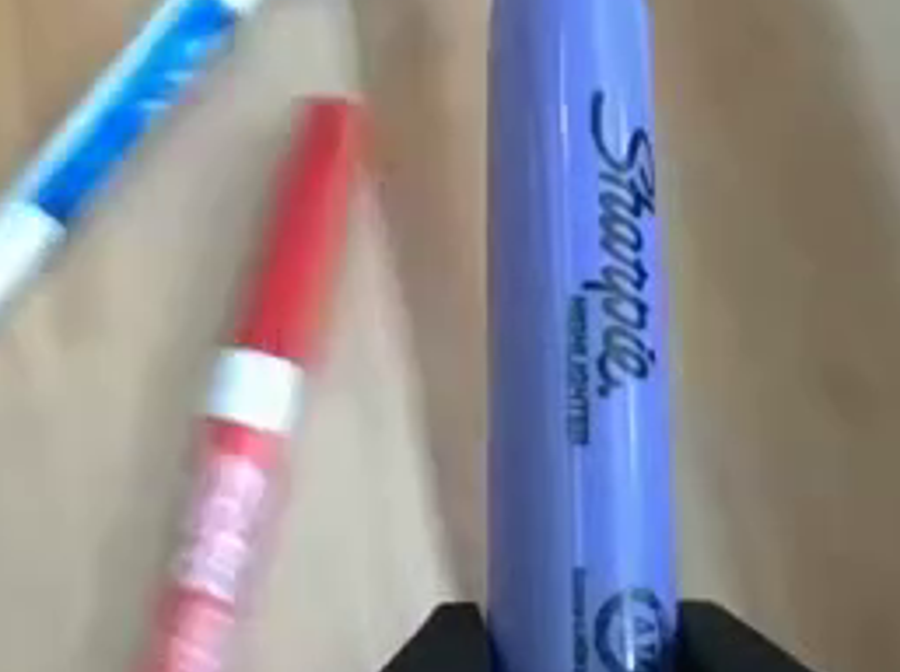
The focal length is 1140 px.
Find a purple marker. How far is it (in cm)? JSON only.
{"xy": [586, 351], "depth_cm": 9.8}
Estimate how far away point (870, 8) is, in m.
0.201
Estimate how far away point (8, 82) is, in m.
0.203
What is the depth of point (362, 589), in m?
0.176
